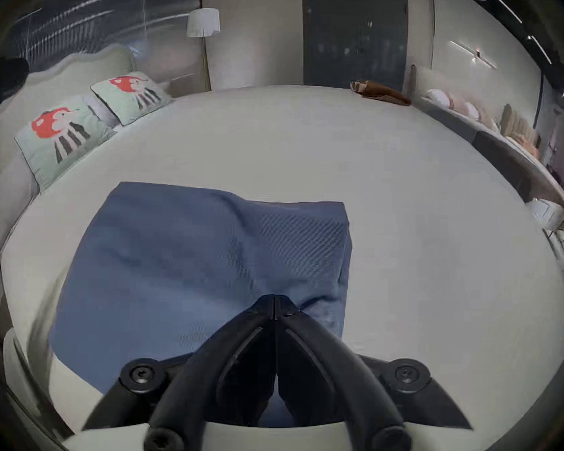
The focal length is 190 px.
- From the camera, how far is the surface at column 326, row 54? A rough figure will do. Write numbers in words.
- one thousand seven hundred sixty-eight millimetres
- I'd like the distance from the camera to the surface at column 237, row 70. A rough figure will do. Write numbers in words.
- one thousand nine hundred ninety-six millimetres
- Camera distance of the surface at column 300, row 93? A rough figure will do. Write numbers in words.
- six hundred ninety-nine millimetres
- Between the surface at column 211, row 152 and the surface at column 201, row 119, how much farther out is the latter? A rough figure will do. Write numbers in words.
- one hundred sixty-seven millimetres
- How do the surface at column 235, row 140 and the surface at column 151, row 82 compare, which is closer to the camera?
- the surface at column 235, row 140
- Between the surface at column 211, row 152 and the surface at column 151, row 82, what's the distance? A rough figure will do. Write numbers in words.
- one thousand one hundred fifteen millimetres
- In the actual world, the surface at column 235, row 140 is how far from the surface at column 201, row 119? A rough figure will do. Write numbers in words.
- two hundred forty-nine millimetres
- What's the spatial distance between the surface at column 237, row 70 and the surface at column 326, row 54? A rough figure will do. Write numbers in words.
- one thousand two hundred forty-two millimetres
